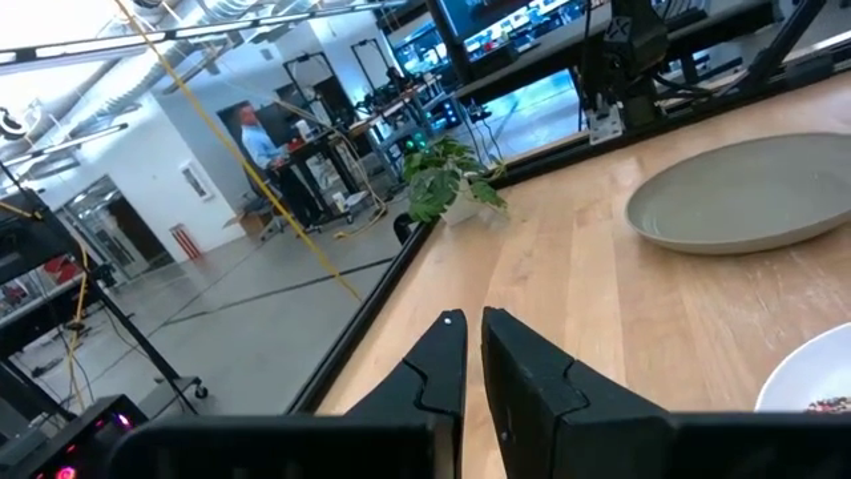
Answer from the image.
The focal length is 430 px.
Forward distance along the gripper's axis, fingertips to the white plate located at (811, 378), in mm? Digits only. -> 92
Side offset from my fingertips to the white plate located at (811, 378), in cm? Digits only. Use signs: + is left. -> -19.2
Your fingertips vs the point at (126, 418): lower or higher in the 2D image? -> higher
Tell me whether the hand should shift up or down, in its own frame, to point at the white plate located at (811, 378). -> down
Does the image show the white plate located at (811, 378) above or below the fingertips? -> below
